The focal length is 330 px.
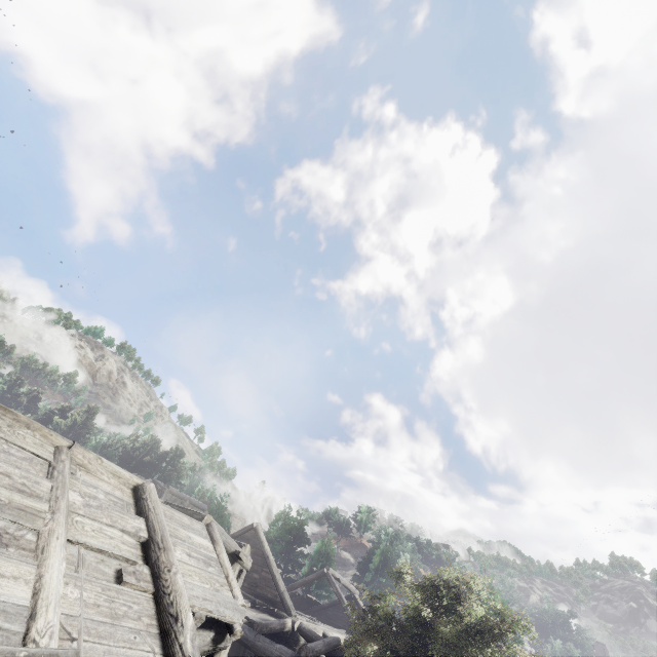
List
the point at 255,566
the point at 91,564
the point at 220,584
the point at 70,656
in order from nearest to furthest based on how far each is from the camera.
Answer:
the point at 70,656, the point at 91,564, the point at 220,584, the point at 255,566

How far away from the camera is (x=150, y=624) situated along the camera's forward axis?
5.10 metres

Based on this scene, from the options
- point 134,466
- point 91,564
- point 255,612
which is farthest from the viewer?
point 134,466

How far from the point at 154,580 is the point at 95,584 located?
3.92 feet

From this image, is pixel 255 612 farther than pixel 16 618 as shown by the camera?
Yes

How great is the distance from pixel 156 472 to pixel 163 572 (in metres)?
81.6

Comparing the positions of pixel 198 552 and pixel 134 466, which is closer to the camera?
pixel 198 552

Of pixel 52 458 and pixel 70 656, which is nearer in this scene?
pixel 70 656

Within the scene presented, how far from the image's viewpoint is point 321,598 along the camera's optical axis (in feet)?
102

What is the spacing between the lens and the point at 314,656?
12.5 meters

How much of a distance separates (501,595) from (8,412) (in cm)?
3304

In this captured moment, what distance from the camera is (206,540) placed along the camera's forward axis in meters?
8.67

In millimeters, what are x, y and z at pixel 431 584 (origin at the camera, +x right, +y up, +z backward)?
(4039, -10026, -12859)

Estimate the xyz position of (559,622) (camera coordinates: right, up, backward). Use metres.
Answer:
(45.50, -57.80, -64.56)

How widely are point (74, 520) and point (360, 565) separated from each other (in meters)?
46.1

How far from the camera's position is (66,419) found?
57.9 m

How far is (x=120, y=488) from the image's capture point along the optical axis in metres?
7.52

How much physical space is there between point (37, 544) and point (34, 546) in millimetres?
47

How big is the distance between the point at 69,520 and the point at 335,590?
24.1 meters

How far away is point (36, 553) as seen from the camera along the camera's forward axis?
182 inches

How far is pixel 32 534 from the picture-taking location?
4840mm

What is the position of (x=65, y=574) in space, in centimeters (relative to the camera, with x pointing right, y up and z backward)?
(-375, -351, -468)

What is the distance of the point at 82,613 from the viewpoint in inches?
174
